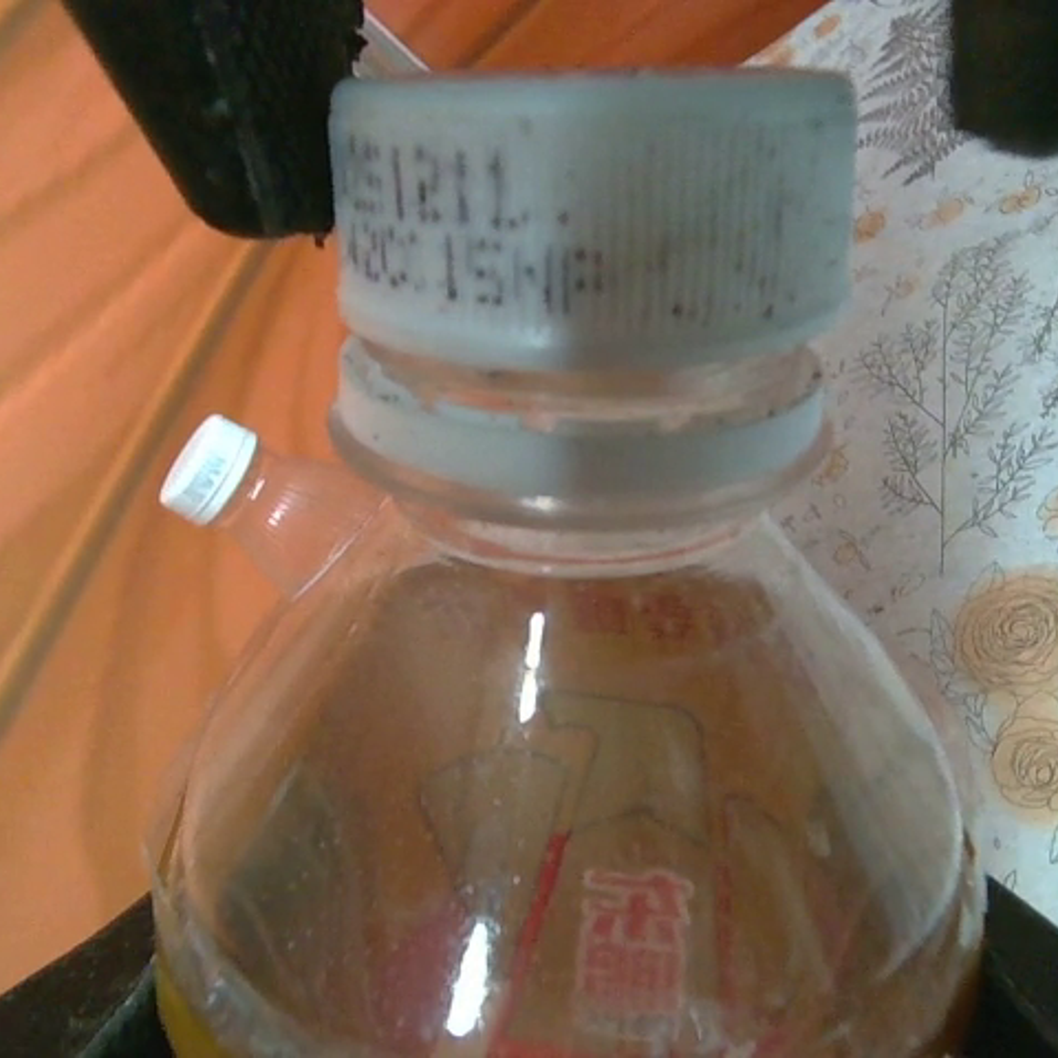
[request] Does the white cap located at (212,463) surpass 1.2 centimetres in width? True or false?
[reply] true
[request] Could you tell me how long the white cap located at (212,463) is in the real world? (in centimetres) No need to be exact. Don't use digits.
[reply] four centimetres
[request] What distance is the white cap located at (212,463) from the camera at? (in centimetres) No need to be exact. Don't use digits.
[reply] thirty-one centimetres
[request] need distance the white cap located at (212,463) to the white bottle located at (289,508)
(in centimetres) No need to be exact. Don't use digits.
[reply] three centimetres
